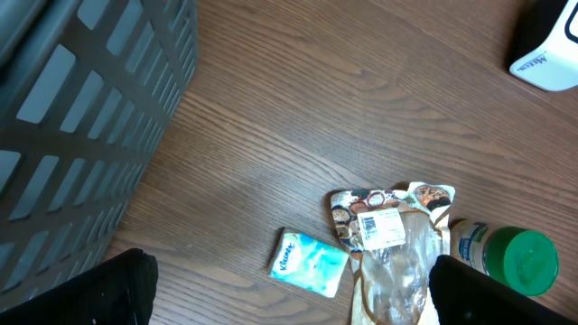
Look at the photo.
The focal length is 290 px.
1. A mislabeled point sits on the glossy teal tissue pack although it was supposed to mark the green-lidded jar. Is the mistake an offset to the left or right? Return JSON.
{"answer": "left"}
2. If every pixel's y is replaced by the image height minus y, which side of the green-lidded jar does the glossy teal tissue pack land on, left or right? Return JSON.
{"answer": "left"}
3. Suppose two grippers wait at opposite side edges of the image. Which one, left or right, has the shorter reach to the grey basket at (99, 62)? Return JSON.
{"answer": "left"}
